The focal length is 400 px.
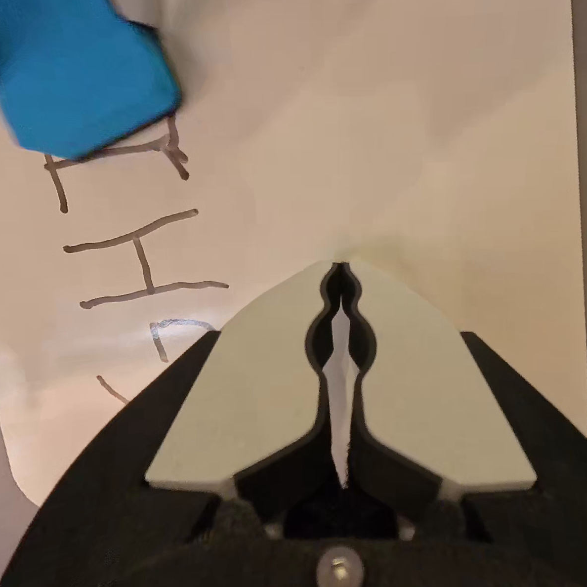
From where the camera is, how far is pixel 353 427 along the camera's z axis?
74 mm

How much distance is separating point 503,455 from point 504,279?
0.292 feet

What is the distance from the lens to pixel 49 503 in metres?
0.065

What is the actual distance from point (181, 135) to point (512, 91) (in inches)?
4.57

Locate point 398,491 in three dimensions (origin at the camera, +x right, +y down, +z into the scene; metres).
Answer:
(0.019, 0.035, 0.067)

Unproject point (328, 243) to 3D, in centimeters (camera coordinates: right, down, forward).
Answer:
(1.4, -1.8, 14.5)

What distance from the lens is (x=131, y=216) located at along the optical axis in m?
0.157

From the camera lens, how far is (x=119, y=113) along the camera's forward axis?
129 mm

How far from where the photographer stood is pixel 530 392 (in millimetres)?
73

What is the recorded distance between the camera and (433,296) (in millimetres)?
140

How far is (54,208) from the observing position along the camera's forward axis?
0.532 ft

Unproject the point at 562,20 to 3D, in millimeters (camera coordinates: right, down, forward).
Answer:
(89, -89, 122)

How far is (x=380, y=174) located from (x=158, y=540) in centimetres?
12.2

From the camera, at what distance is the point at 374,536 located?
0.500 feet

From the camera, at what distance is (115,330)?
0.164 m

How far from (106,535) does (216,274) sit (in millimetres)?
103
